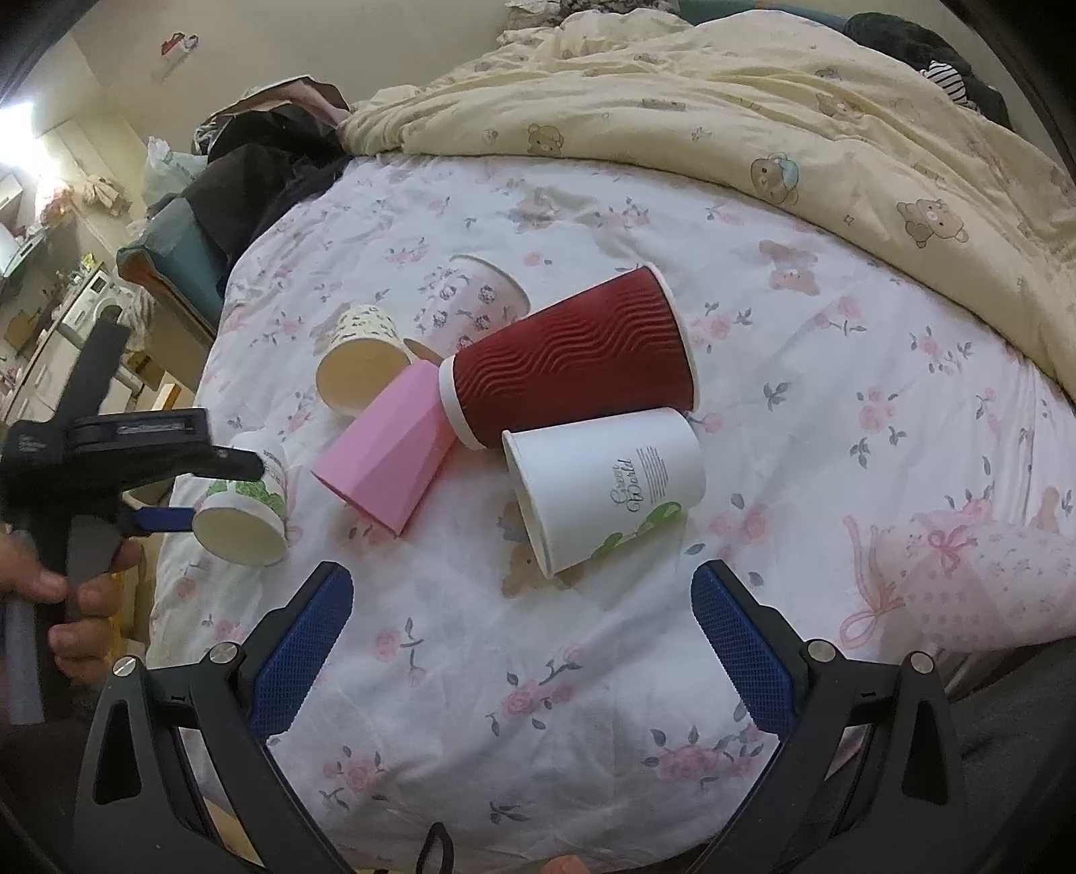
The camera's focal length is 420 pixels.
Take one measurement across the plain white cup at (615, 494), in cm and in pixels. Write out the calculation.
True span ≈ 5.5 cm
Endpoints: (591, 419), (629, 538)
Span in the image = sqrt((629 - 591)^2 + (538 - 419)^2) = 125 px
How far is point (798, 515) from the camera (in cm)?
17.3
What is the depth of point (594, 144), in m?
0.372
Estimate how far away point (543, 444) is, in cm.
16.8
